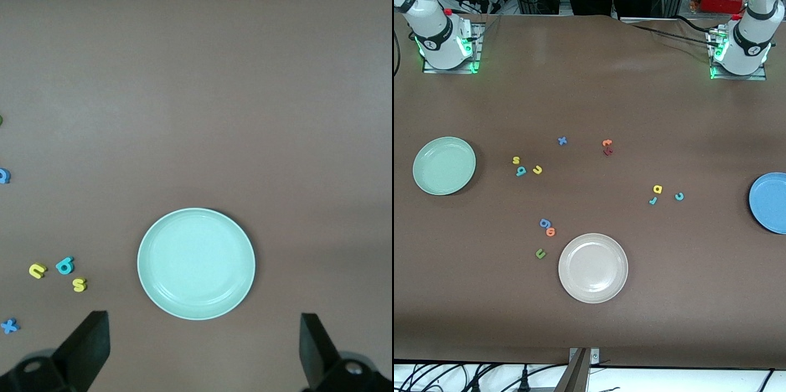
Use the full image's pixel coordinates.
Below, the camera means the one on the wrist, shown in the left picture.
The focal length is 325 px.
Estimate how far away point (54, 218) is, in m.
0.565
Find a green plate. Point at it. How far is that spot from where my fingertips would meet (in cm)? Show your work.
Where the fingertips would meet: pixel (207, 320), depth ≈ 16.4 cm
Green plate: pixel (195, 264), depth ≈ 56.6 cm
Forward = object depth − fingertip depth = 56.6 − 16.4 = 40.2 cm
Right of the fingertips ≈ -4.8 cm
Down from the fingertips ≈ 4.8 cm
Distance = √(forward² + right² + down²) = √(40.2² + (-4.8)² + 4.8²) = 40.8 cm
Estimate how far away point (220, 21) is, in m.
0.501
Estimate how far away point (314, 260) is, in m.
0.564
